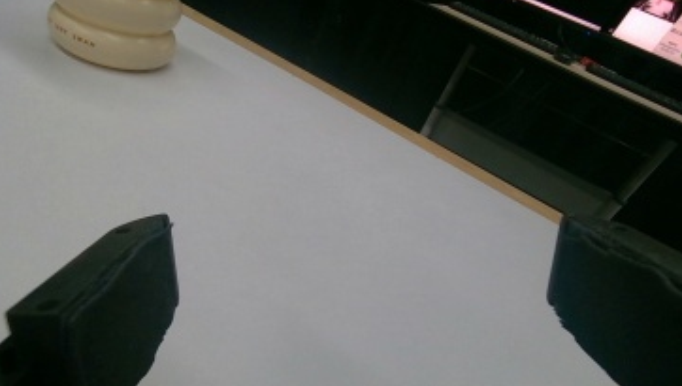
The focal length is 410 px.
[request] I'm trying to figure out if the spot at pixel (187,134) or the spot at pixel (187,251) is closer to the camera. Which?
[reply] Comparing the spot at pixel (187,134) and the spot at pixel (187,251), the smaller distance from the camera belongs to the spot at pixel (187,251).
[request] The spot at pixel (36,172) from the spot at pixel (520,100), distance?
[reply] The real-world distance between the spot at pixel (36,172) and the spot at pixel (520,100) is approximately 177.3 cm.
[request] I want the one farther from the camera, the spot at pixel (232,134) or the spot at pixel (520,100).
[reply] For the spot at pixel (232,134) versus the spot at pixel (520,100), the deeper object is the spot at pixel (520,100).
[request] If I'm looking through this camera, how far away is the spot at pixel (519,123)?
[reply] The distance from the camera to the spot at pixel (519,123) is 173.5 cm.
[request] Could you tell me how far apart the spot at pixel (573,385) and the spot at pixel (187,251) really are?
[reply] The estimated distance from the spot at pixel (187,251) to the spot at pixel (573,385) is 23.6 cm.
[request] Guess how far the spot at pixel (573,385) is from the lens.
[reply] The spot at pixel (573,385) appears at a camera distance of 24.3 cm.
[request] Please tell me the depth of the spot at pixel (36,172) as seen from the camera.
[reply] In camera coordinates, the spot at pixel (36,172) has a depth of 21.9 cm.
